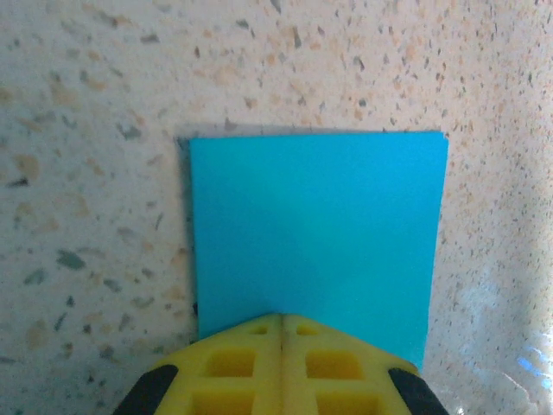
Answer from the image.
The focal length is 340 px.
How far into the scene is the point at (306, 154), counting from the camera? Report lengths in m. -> 0.087
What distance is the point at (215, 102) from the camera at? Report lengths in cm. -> 7.3
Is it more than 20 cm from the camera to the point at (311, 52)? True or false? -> False
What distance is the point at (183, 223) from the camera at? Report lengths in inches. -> 2.9
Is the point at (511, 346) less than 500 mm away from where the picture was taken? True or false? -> True
